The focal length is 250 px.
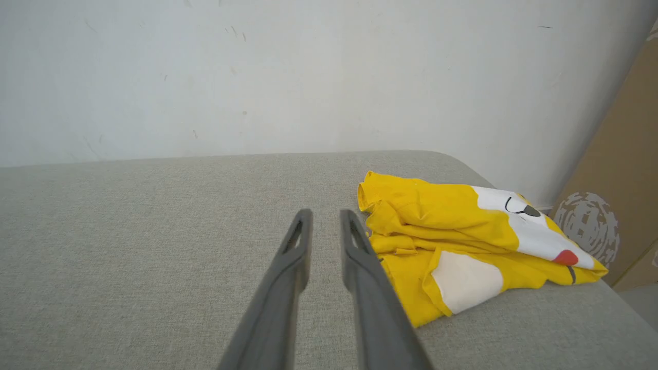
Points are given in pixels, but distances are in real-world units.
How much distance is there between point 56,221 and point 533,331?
1.630 feet

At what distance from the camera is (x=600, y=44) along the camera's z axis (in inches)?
21.62

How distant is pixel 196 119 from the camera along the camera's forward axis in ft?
1.910

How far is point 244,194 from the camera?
0.335 m

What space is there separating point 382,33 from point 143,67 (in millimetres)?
501

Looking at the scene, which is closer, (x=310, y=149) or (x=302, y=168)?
(x=302, y=168)

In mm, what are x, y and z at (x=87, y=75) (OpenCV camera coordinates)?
(-511, -228, 516)

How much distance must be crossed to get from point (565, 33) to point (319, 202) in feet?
2.238

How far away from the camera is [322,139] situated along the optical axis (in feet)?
2.065

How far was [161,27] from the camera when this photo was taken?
48.3cm

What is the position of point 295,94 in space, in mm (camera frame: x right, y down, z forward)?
(-73, -199, 570)

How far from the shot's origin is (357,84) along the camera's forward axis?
1.856ft

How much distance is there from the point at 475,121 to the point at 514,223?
0.461 meters

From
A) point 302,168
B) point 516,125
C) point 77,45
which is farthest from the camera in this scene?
point 516,125

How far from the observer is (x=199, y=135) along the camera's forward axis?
1.980 feet

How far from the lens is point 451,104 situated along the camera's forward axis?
0.605 metres

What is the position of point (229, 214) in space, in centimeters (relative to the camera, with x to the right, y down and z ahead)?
(-11.6, 3.7, 29.7)

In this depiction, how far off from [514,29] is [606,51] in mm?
261

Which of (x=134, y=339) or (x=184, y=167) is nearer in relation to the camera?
(x=134, y=339)

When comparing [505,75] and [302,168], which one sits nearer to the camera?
[302,168]

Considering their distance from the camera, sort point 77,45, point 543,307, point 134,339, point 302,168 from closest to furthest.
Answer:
point 134,339 < point 543,307 < point 302,168 < point 77,45

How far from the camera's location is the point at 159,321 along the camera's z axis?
192 mm

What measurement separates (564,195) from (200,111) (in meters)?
0.986
